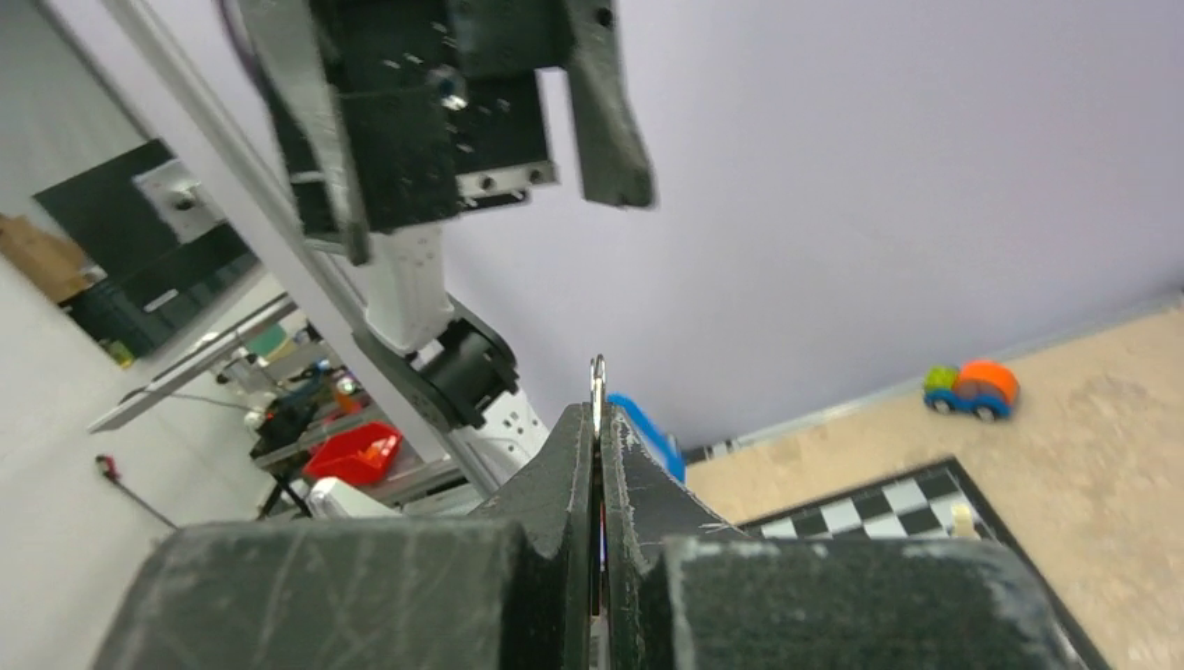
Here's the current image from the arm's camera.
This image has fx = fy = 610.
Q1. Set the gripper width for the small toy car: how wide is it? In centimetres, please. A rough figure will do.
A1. 6 cm

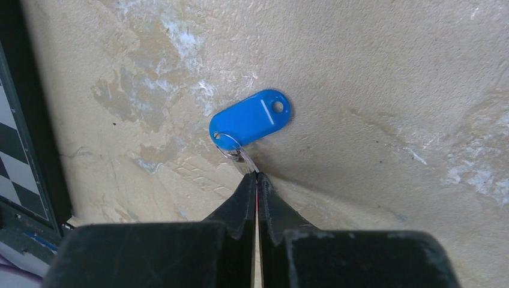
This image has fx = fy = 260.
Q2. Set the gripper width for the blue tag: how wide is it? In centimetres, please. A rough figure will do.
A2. 2 cm

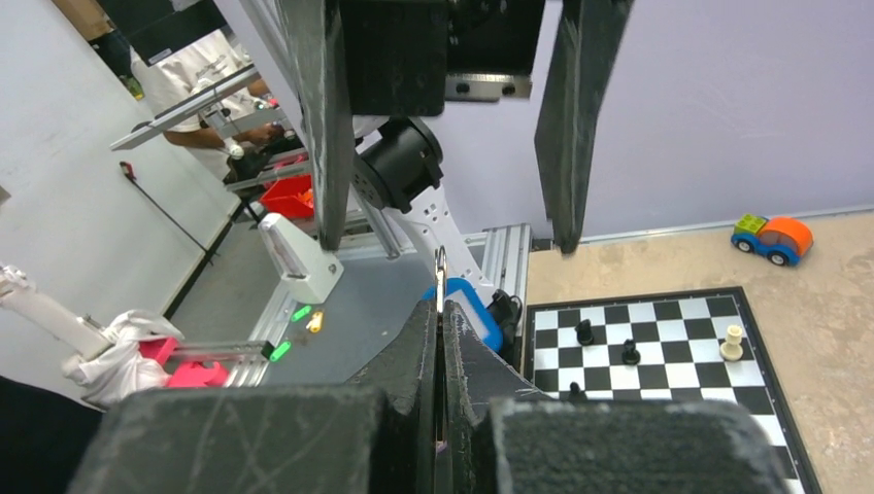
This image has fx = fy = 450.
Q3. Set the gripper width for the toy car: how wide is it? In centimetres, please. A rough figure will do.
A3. 6 cm

